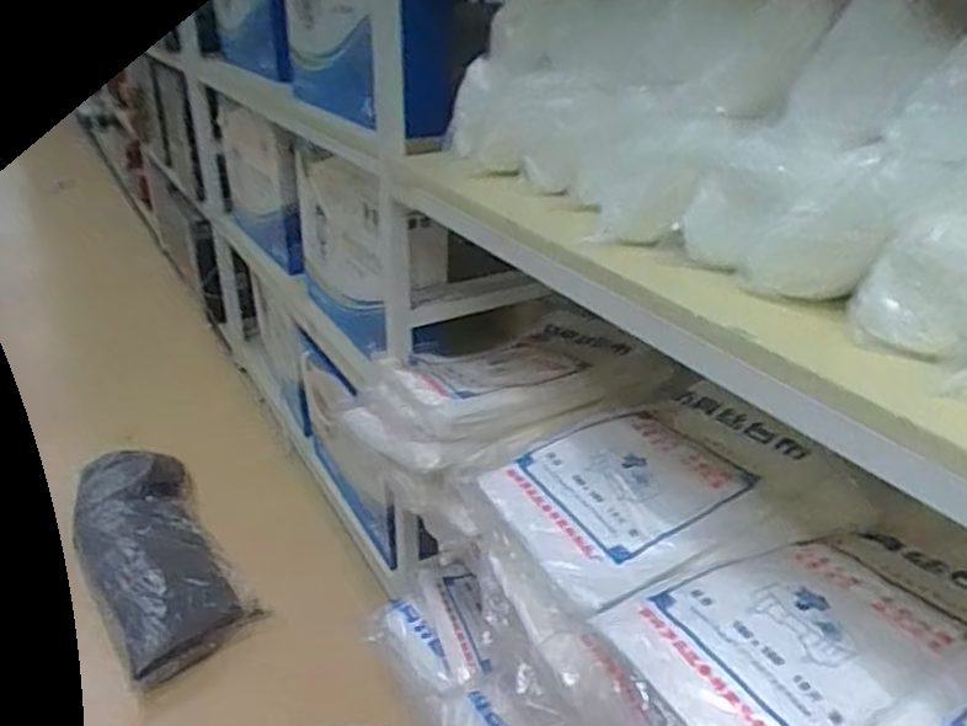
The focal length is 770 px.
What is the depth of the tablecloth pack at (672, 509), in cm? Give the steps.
Edge pixels: (532, 555), (787, 428)
True size ≈ 29.8 cm
Apparent size = sqrt((787 - 532)^2 + (555 - 428)^2) = 285 px
Distance = focal length * true size / apparent size = 770 * 29.8 / 285 = 80.5 cm
